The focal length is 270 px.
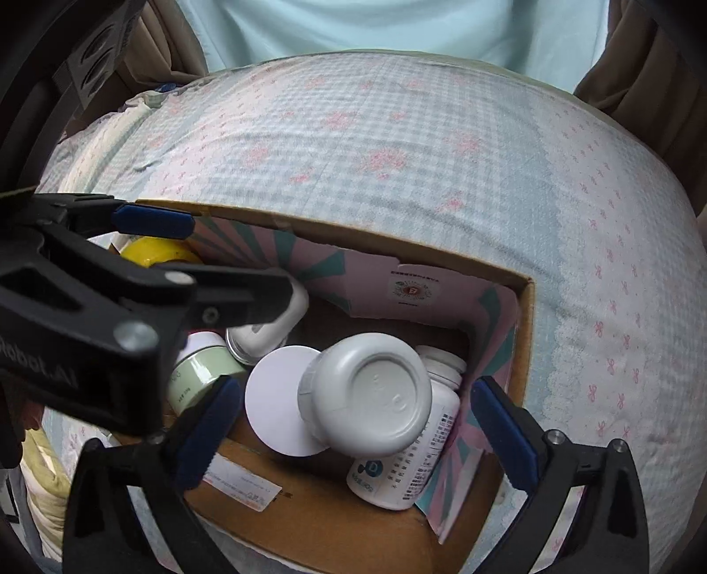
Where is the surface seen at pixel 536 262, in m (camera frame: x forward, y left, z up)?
(0.204, -0.168, 0.037)

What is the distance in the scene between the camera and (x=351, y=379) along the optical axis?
113mm

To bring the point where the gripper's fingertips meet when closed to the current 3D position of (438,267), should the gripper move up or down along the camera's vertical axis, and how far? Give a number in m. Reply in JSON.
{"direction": "up", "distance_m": 0.054}

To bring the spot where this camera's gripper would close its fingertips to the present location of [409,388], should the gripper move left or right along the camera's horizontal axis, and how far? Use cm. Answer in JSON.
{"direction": "right", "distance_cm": 2.5}

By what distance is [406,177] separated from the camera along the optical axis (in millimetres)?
252

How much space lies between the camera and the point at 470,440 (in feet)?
0.39

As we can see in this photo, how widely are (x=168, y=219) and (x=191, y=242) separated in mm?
65

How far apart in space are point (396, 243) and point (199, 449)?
0.12m

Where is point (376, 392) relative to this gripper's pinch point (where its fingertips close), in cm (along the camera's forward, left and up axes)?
(-1.3, -1.0, -0.4)

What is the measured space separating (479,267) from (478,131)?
0.27 metres

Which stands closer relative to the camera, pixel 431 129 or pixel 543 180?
pixel 543 180

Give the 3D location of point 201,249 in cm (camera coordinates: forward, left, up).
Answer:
(20.5, 13.1, 4.6)

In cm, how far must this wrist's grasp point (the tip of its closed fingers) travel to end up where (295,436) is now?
5.5

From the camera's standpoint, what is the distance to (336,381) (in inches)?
4.32

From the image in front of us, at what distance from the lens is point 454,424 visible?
15.5 cm

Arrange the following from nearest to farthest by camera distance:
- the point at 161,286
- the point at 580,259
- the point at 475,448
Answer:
the point at 161,286 → the point at 475,448 → the point at 580,259

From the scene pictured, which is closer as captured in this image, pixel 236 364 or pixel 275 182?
pixel 236 364

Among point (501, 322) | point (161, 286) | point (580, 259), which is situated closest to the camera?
point (161, 286)

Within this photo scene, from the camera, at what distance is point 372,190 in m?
0.25

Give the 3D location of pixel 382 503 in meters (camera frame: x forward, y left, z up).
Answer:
(0.128, -0.018, -0.119)

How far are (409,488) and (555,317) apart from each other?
186mm

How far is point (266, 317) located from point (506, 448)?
9.5cm

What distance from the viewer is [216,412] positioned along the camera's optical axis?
81mm

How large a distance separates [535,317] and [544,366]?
0.04 m

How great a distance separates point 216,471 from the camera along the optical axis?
5.09 inches

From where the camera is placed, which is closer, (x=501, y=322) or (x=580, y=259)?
(x=501, y=322)

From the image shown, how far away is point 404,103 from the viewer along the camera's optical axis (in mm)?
300
